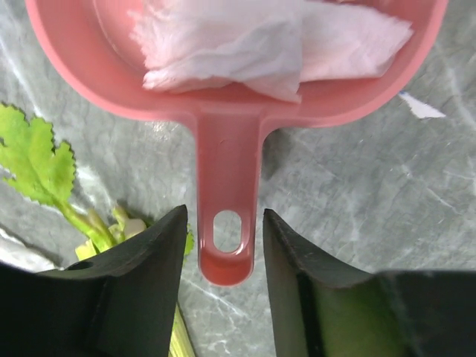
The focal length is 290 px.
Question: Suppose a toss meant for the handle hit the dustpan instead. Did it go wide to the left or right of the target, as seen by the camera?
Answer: left

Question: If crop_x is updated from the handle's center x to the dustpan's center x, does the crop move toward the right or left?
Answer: left

